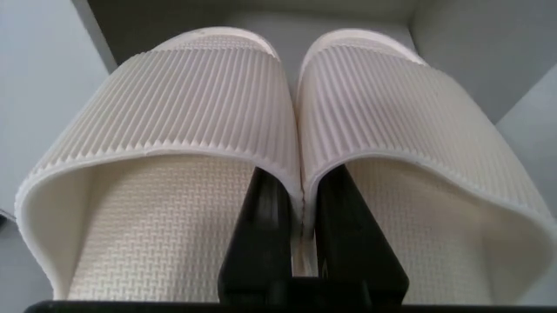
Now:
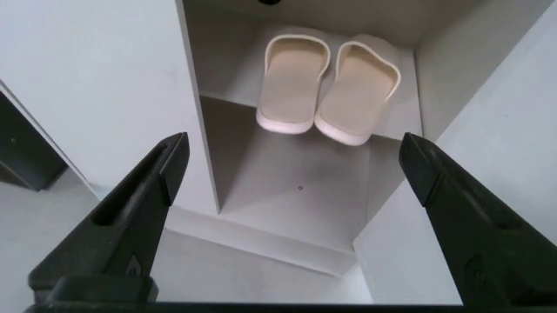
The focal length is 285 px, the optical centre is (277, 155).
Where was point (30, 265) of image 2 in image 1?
out of view
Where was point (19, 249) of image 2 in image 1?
out of view
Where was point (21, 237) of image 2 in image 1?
out of view
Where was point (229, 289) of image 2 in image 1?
out of view
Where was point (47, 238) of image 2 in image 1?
out of view
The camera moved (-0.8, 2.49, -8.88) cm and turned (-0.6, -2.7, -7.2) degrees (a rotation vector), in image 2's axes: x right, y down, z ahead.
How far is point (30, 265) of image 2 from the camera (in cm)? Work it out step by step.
In image 1: out of view, so can't triangulate
Estimated depth ≈ 57.9 cm
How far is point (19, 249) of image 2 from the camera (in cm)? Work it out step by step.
In image 1: out of view, so can't triangulate
Estimated depth ≈ 59.6 cm
